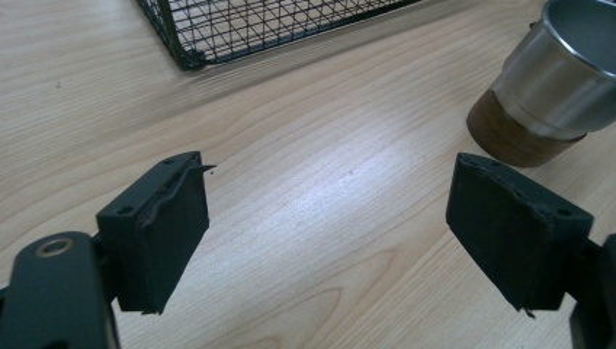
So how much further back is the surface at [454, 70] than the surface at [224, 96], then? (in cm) 4.8 centimetres.
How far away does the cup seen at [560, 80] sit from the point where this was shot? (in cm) 17.3 centimetres.
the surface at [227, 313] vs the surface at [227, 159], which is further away The surface at [227, 159].
